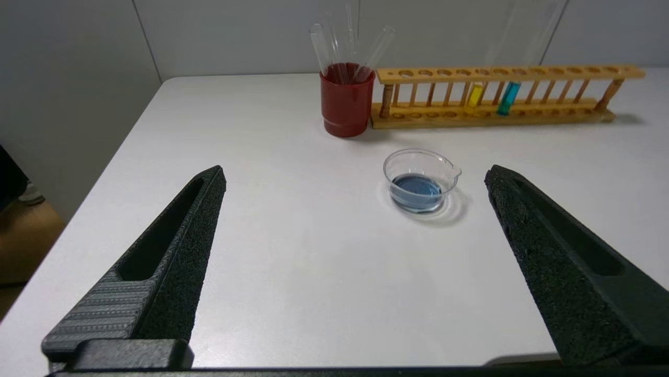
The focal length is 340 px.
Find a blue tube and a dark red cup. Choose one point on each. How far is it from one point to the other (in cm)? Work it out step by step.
Blue tube: at (514, 85), depth ~ 51.7 cm
Dark red cup: at (345, 97), depth ~ 48.0 cm
Gap across the image ~ 26.5 cm
Depth gap = 51.7 - 48.0 = 3.7 cm
Distance = sqrt(gap across the image**2 + depth gap**2) = sqrt(26.5**2 + 3.7**2) = 26.8 cm
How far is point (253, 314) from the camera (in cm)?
30.8
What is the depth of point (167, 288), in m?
0.077
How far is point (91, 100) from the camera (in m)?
0.740
